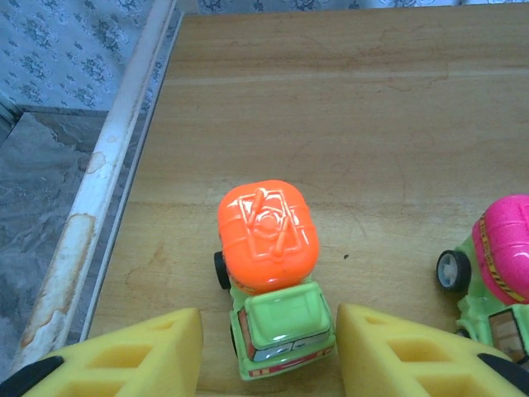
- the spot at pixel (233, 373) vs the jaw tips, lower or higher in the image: lower
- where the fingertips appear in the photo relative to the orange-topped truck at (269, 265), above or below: below
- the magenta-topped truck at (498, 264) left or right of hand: right
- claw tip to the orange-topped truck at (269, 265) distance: 24 millimeters
